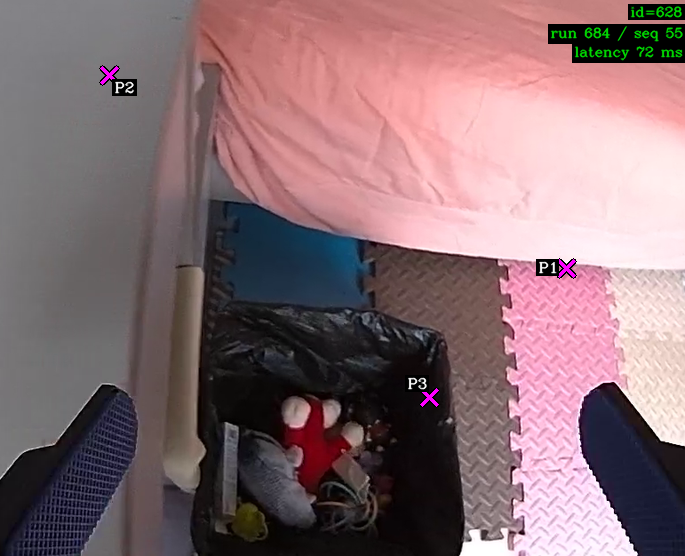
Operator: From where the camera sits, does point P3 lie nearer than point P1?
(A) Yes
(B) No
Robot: A
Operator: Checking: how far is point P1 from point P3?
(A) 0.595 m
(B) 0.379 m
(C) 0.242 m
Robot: A
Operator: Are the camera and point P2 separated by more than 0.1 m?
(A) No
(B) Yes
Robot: B
